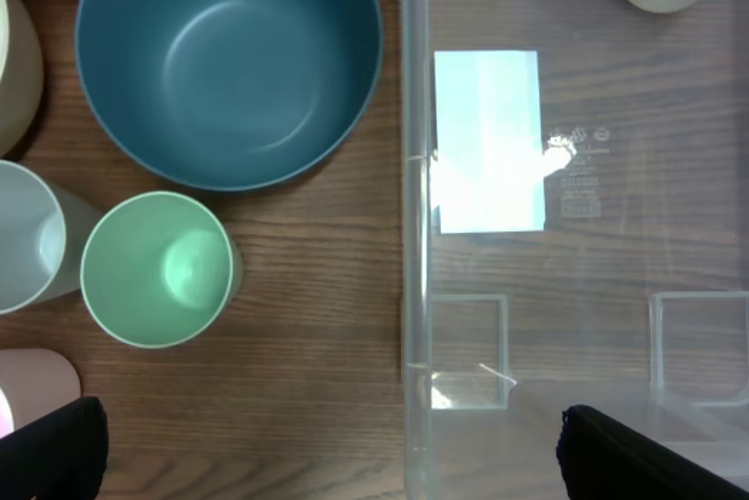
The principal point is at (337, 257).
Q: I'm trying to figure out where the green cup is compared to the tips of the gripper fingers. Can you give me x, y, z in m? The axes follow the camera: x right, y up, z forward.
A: -0.115, 0.027, 0.210
